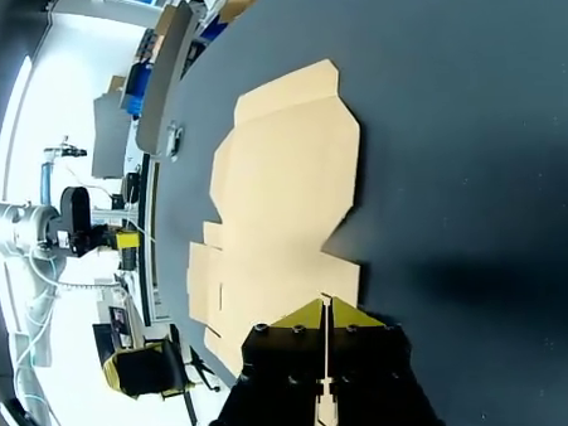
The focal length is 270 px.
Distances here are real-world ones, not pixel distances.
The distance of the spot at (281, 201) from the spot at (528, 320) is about 23.4 centimetres.
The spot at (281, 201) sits 26.7 centimetres from the camera.
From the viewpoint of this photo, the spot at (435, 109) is 14.5 centimetres away.
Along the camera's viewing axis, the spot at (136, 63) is 174.6 centimetres out.
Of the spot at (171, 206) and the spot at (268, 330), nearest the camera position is the spot at (268, 330).
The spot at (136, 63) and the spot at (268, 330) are 246.7 centimetres apart.
